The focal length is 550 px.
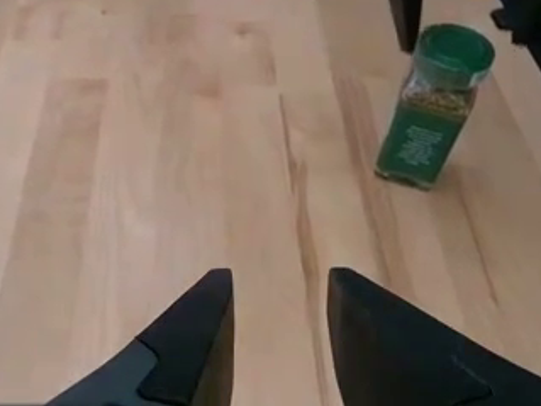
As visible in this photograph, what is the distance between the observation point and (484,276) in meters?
0.363

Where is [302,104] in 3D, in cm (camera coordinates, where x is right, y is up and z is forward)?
(2.5, 7.9, 44.5)

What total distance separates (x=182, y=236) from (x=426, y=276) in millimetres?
158

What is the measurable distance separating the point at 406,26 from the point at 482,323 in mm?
181

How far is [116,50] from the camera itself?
18.35 inches

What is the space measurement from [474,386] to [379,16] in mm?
513

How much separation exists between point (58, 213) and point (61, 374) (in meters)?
0.112

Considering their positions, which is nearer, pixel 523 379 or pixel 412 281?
pixel 523 379

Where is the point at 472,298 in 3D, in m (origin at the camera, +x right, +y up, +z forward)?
(0.124, -0.059, 0.351)

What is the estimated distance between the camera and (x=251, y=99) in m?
0.444

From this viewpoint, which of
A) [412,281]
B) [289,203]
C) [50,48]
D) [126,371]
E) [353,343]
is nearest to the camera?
[126,371]

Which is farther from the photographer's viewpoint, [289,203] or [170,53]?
[170,53]

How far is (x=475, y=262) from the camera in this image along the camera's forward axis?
1.210ft

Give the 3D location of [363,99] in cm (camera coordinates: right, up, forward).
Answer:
(7.5, 8.4, 45.6)

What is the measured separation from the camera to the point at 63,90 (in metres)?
0.429

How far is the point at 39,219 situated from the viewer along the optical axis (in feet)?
1.159

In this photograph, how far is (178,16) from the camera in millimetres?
503

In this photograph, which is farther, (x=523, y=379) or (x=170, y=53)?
(x=170, y=53)

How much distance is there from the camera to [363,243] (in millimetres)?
368

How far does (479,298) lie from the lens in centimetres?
35.2

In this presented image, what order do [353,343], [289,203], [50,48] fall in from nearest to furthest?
[353,343], [289,203], [50,48]

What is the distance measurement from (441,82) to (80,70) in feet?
0.936

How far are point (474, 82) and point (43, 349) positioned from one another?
291 millimetres
